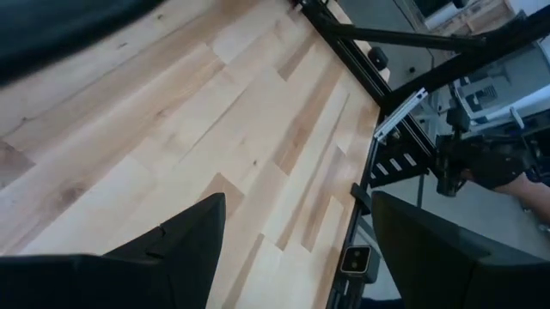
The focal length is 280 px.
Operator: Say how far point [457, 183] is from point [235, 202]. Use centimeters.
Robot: around 62.9 cm
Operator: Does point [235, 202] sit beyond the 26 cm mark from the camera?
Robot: yes
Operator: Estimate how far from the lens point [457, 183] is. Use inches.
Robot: around 27.9 in
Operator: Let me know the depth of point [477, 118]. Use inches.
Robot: around 97.2 in
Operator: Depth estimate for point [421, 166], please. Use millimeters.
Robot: around 756 mm
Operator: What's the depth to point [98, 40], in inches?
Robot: around 12.2 in
